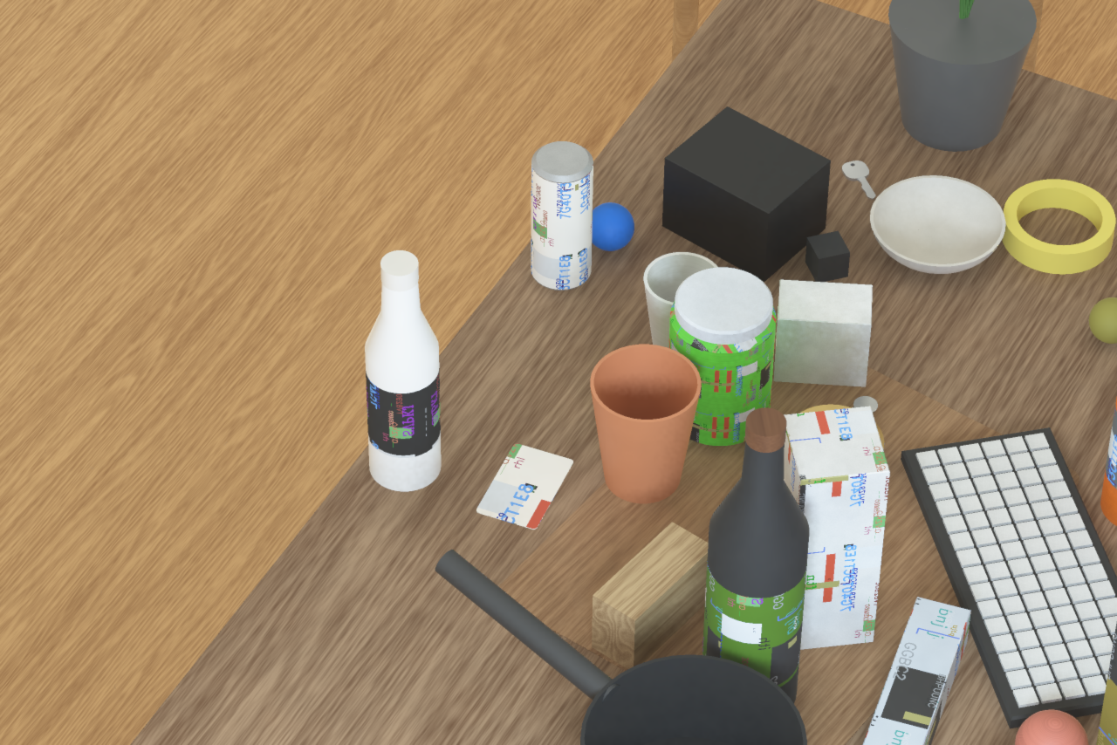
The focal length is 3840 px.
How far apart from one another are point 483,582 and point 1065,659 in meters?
0.471

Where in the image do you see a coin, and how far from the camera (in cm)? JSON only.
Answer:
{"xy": [866, 402], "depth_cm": 326.4}

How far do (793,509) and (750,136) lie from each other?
1.950ft

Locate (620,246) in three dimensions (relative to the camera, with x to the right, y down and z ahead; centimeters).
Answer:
(5.4, -11.1, 338.3)

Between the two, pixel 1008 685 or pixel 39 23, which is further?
pixel 39 23

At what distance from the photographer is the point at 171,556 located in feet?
13.164

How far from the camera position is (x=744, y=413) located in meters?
3.199

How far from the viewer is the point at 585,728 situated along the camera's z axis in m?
2.889

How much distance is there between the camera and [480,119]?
451.4cm

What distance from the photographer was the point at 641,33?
4.628m

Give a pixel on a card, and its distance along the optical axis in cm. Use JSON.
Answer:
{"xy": [524, 486], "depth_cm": 319.3}

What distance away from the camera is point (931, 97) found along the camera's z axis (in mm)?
3449

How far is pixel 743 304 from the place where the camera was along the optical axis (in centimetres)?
315.7

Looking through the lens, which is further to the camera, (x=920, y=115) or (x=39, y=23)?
(x=39, y=23)

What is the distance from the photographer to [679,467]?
316.6 cm

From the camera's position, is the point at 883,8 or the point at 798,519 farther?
the point at 883,8

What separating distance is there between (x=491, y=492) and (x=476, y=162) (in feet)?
4.320

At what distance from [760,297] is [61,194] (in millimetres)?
1458

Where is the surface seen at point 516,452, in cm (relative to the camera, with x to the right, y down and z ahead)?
(-3.5, 6.7, 322.1)
